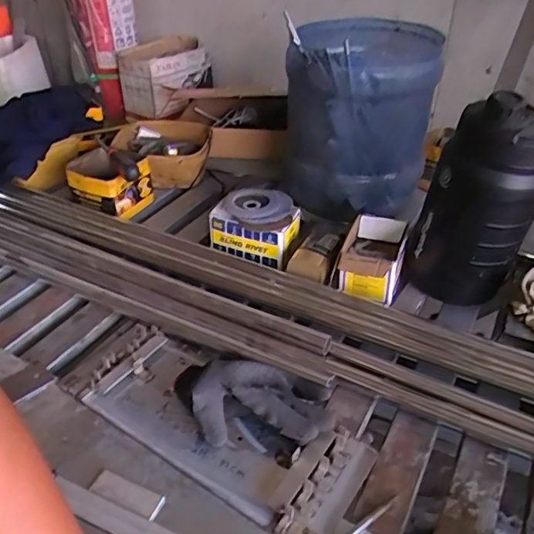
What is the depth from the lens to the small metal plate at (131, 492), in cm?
51.9
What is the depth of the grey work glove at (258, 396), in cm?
58.3
